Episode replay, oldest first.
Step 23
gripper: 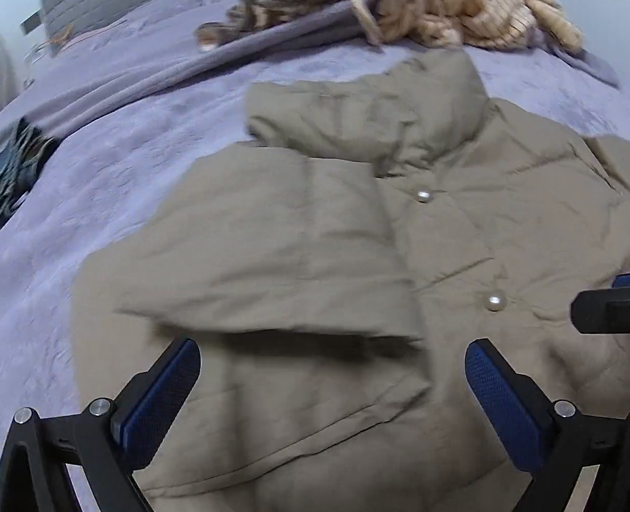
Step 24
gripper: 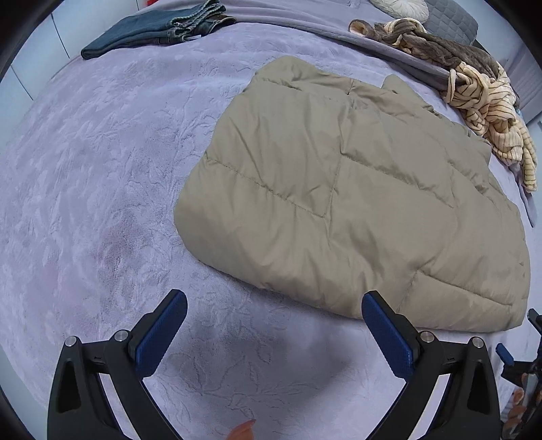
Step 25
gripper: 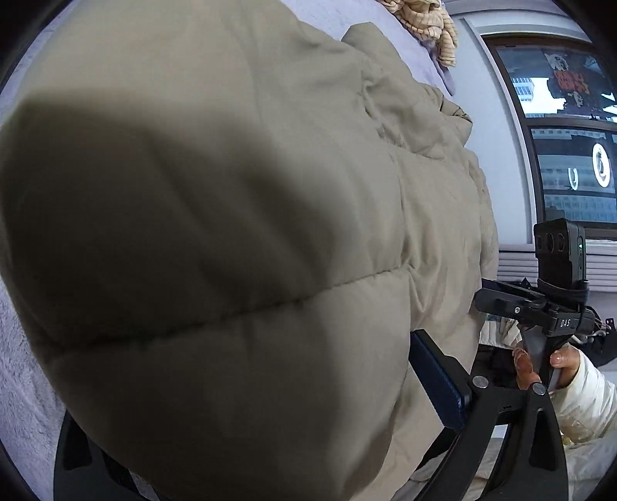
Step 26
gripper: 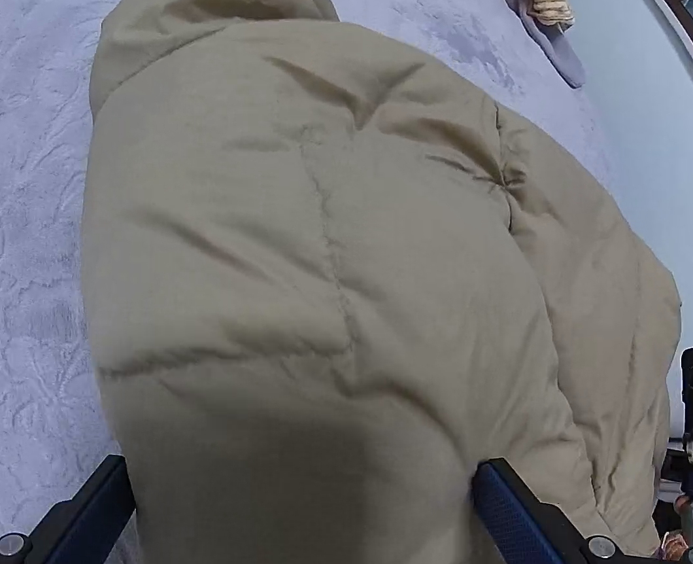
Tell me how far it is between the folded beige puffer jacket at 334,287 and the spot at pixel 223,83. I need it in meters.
0.08
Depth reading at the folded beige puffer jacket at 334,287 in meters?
0.11
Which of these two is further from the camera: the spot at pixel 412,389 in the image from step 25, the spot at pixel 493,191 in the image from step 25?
spot at pixel 493,191 in the image from step 25
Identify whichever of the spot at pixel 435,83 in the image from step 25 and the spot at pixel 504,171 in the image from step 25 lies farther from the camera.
spot at pixel 504,171 in the image from step 25
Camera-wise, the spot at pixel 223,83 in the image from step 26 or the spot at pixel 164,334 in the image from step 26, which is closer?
spot at pixel 164,334 in the image from step 26
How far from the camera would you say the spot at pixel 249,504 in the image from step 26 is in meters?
0.09
